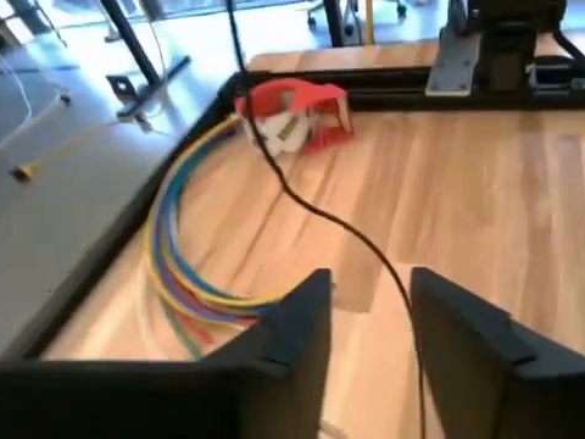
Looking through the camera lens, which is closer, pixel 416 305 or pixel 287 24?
pixel 416 305

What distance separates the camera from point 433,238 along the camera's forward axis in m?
0.33

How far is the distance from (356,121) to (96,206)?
6.201 feet

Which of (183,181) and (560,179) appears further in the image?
(183,181)

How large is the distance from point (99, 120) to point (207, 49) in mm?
1006

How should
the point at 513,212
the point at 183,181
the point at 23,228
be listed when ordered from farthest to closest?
the point at 23,228 → the point at 183,181 → the point at 513,212

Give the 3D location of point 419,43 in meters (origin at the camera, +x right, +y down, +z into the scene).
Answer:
(0.191, -0.264, 0.575)

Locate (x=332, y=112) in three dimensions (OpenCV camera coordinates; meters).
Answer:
(0.046, -0.121, 0.448)

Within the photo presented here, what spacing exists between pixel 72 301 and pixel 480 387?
40.5 cm

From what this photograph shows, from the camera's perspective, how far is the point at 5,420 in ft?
0.13

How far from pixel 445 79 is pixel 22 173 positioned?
2.71 meters

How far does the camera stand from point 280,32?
3.02 metres

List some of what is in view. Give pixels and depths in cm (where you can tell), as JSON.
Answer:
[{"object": "single strand", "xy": [357, 232]}, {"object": "table", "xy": [263, 238], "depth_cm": 38.9}]

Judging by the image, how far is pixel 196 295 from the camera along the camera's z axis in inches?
14.02

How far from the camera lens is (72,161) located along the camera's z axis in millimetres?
2462

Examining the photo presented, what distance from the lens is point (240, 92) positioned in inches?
22.77

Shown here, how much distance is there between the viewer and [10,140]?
9.484ft

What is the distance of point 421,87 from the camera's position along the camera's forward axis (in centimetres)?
47.5
